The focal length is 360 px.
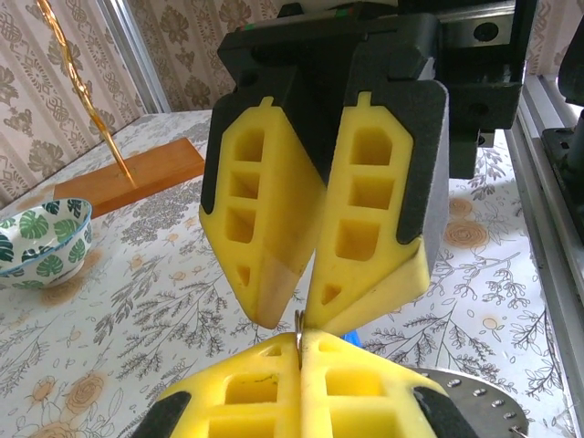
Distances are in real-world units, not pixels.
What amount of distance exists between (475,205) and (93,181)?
0.509m

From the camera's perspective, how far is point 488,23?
0.316ft

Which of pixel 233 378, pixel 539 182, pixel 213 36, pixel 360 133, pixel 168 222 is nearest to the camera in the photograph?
pixel 233 378

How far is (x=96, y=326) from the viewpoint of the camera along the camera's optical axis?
314 millimetres

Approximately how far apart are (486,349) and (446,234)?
0.385ft

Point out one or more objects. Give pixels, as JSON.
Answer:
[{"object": "thin silvery wire ring", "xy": [298, 340]}]

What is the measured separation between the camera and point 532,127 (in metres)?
0.442

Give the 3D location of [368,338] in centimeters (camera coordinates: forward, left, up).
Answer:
(25.5, -5.2, -8.6)

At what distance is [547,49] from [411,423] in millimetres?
672

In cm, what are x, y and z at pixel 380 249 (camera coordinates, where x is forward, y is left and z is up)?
(8.5, -2.1, -0.7)

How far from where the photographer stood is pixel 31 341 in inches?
12.38

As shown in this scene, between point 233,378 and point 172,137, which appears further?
point 172,137

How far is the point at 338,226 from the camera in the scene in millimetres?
91

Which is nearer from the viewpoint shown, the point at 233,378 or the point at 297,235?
the point at 233,378

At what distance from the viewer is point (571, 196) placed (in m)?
0.321

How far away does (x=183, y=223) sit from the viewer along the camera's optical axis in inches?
16.49

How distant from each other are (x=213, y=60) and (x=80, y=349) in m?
0.614

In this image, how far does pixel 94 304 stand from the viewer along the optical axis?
0.337m
